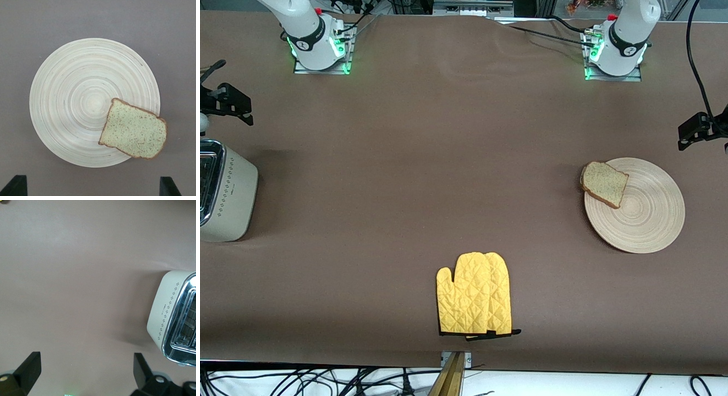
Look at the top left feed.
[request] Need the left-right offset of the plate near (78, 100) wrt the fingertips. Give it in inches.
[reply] left by 2.5 inches
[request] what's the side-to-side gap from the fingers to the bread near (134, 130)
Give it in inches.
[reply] right by 2.7 inches
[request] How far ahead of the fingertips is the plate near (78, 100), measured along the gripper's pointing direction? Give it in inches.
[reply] 15.0 inches
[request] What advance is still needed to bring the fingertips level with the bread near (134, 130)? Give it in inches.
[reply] 13.4 inches
